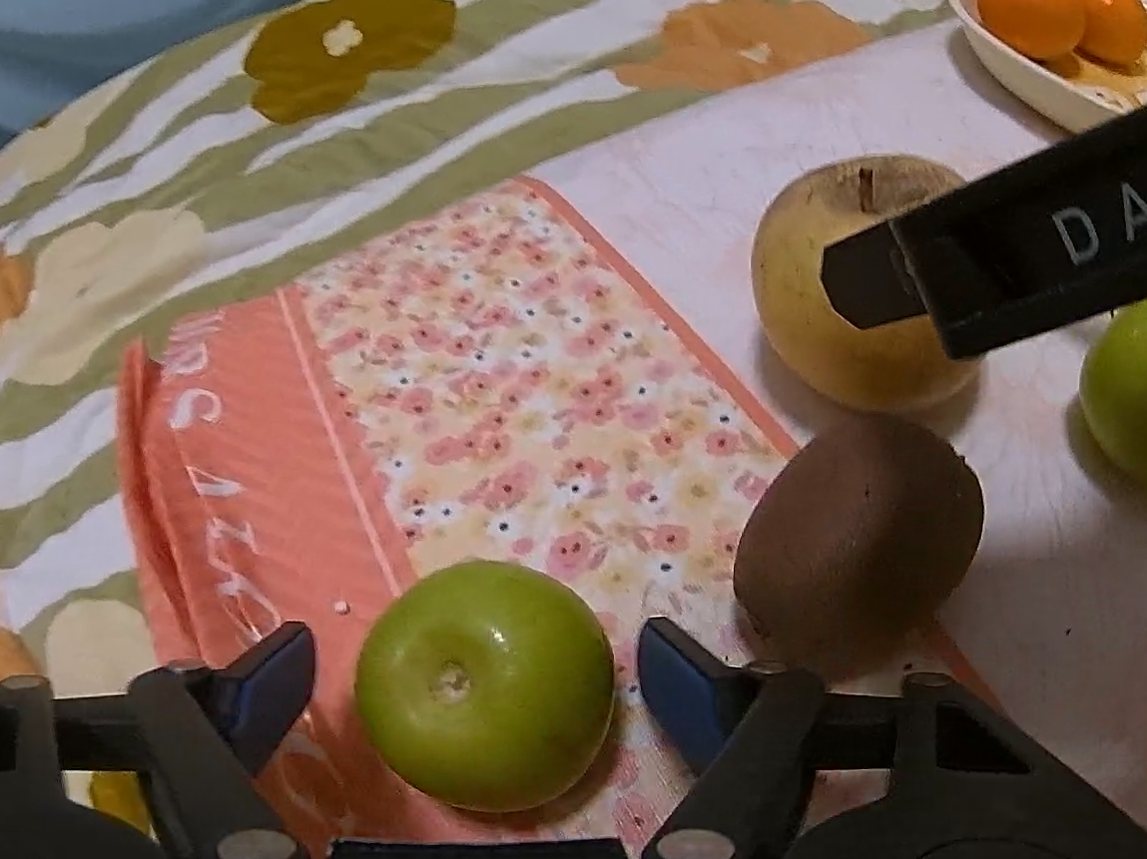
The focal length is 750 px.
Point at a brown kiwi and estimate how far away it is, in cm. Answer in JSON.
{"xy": [859, 534], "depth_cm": 14.0}
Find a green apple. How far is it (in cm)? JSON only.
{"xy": [486, 682], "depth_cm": 13.3}
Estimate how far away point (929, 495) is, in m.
0.140
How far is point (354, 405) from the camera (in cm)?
24.3
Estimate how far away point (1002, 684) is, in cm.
14.0
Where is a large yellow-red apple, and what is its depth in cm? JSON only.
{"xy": [802, 272], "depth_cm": 16.2}
